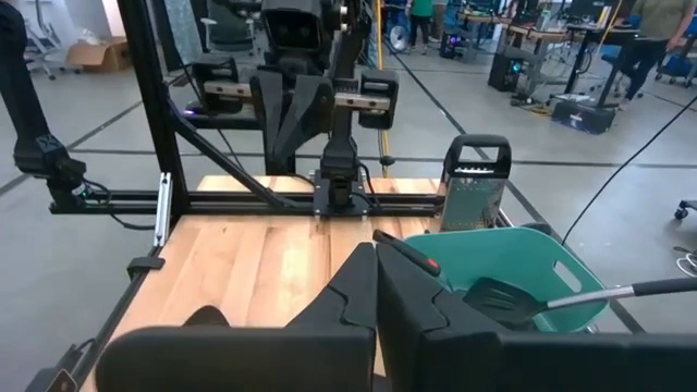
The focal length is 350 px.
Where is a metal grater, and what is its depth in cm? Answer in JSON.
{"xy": [473, 179], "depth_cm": 65.2}
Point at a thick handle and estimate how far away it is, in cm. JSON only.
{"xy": [681, 284], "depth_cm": 42.1}
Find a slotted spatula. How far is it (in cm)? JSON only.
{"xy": [497, 298], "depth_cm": 56.2}
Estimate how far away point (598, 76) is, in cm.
472.9
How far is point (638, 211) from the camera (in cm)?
255.0
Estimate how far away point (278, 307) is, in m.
0.592
